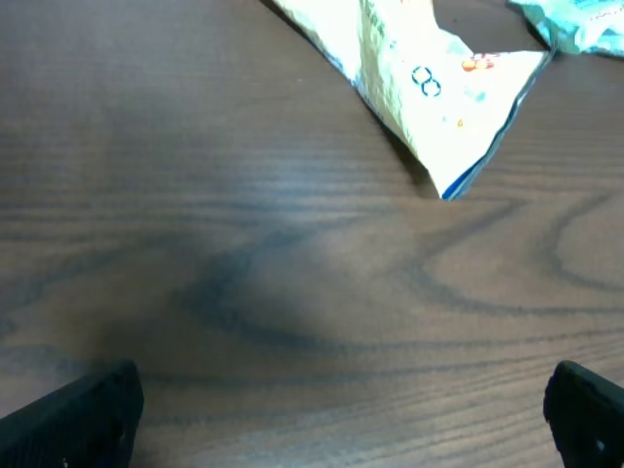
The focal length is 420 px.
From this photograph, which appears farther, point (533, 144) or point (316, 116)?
point (533, 144)

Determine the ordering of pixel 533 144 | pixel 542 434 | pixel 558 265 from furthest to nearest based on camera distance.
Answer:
pixel 533 144
pixel 558 265
pixel 542 434

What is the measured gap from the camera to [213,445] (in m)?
0.179

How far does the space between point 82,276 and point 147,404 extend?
6.4 cm

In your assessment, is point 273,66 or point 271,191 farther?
point 273,66

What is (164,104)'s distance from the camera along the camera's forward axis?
0.777 ft

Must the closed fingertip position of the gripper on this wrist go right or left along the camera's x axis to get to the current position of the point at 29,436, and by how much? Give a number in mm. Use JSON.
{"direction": "left", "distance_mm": 50}

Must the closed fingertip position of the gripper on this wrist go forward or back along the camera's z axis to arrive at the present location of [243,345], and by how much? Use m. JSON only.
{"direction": "forward", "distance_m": 0.102}

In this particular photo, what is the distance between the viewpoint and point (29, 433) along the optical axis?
6.9 centimetres

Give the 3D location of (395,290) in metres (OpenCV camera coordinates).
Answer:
(0.045, 0.030, 0.224)

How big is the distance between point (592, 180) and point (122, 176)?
0.305 meters

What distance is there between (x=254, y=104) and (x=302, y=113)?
0.094ft

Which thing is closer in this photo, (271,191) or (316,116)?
(271,191)

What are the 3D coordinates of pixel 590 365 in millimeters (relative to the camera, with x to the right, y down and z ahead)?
(161, 76, 231)

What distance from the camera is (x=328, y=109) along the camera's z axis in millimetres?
261

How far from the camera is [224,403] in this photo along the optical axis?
0.608 ft

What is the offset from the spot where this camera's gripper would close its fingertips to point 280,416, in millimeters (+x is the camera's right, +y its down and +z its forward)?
(-20, 47, 93)

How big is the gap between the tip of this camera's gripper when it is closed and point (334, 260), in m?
0.130

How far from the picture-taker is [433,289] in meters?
0.229

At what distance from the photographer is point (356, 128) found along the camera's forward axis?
260 millimetres

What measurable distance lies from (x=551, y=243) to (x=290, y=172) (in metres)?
0.172

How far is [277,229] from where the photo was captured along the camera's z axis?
222 mm

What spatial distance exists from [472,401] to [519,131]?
0.627ft

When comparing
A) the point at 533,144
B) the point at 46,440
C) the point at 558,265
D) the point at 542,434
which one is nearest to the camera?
the point at 46,440

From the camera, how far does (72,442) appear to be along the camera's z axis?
80 millimetres

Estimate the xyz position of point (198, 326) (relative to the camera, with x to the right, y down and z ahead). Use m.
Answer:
(-0.051, 0.042, 0.196)

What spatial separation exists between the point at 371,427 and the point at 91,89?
22.4 centimetres
